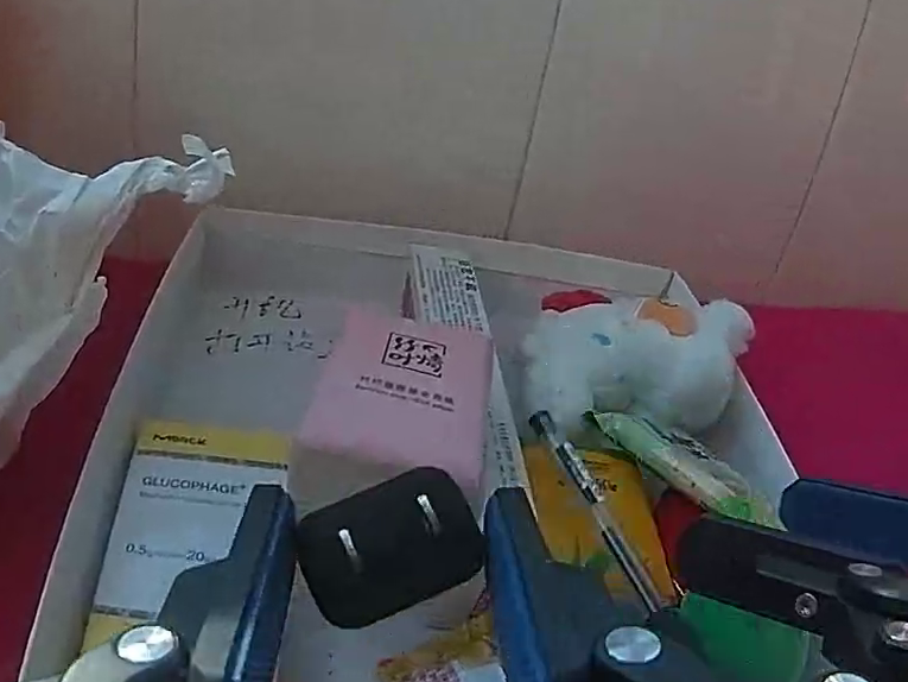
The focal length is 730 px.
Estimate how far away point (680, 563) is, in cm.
15.1
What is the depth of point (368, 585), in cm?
11.1
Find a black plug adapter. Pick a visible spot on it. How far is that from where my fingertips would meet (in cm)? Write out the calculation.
Where the fingertips would meet: at (385, 504), depth ~ 13.1 cm
Black plug adapter: at (391, 544), depth ~ 11.3 cm
Ahead = object depth - fingertip depth = 11.3 - 13.1 = -1.8 cm
Right of the fingertips ~ 0.1 cm
Down from the fingertips ~ 0.2 cm
Total distance = sqrt(ahead**2 + right**2 + down**2) = sqrt((-1.8)**2 + 0.1**2 + 0.2**2) = 1.8 cm
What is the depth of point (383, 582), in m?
0.111
